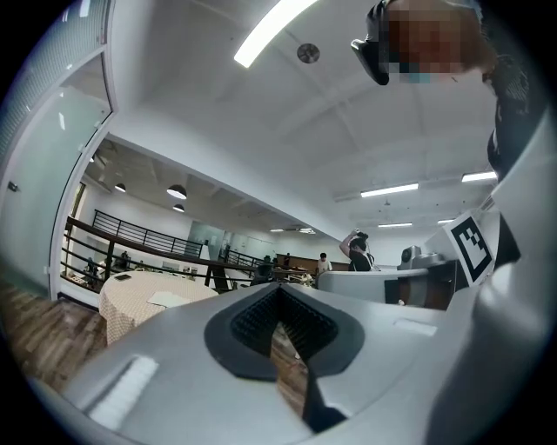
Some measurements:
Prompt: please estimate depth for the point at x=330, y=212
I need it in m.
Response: around 4.48 m

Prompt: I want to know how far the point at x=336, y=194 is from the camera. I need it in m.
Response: around 4.56 m

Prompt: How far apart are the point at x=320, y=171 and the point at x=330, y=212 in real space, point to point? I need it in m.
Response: around 1.52 m

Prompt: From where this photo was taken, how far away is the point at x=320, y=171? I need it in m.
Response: around 3.74 m

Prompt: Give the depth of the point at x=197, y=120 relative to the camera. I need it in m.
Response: around 1.72 m

